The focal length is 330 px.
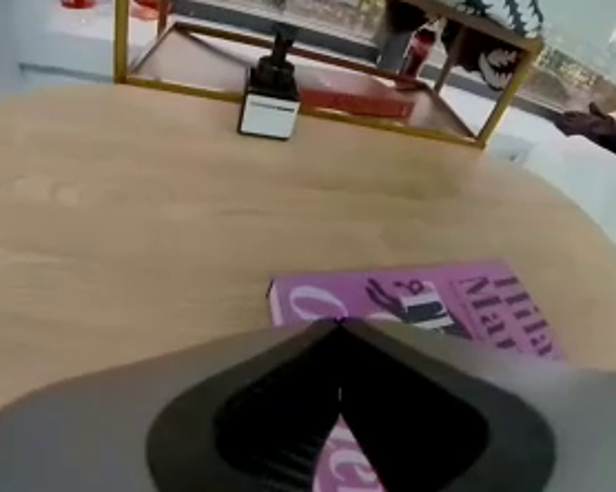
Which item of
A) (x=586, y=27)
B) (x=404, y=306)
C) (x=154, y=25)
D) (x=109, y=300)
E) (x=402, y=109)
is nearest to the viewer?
(x=109, y=300)

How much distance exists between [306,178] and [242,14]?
743 mm

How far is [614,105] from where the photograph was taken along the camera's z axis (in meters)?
1.168

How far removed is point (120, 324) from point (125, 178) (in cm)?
14.7

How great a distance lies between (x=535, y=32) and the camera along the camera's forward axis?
38.3 centimetres

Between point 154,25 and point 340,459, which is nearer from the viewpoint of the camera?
point 340,459

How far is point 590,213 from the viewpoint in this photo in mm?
881

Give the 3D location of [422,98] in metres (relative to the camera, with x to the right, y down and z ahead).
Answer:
(0.267, -0.337, 0.693)

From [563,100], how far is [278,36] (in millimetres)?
1526

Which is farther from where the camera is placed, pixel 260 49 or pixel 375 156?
pixel 260 49

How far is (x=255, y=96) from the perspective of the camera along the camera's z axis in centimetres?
34.5

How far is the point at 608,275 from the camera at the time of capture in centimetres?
40.1

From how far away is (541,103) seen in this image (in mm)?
1132

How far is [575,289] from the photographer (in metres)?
0.361

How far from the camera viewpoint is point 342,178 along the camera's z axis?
0.386m

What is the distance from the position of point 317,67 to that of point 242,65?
6.25 inches

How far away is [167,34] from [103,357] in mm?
597

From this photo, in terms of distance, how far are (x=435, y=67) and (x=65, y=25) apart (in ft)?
3.616

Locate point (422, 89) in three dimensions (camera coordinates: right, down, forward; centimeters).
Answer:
(28.2, -37.6, 72.4)

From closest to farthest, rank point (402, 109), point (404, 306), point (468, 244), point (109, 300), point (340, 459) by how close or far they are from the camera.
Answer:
1. point (340, 459)
2. point (109, 300)
3. point (404, 306)
4. point (468, 244)
5. point (402, 109)

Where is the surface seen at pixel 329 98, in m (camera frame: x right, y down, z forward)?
(0.032, -0.236, 0.499)

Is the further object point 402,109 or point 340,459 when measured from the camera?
point 402,109

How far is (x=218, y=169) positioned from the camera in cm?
33.7
